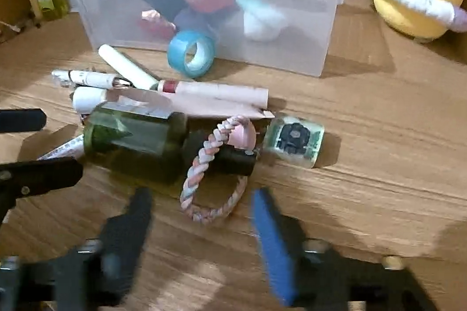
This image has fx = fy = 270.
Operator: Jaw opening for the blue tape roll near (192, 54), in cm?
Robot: 4.1 centimetres
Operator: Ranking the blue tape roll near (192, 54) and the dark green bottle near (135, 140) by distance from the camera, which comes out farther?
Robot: That would be the blue tape roll.
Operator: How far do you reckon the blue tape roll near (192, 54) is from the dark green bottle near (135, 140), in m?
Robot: Best guess: 0.120 metres.
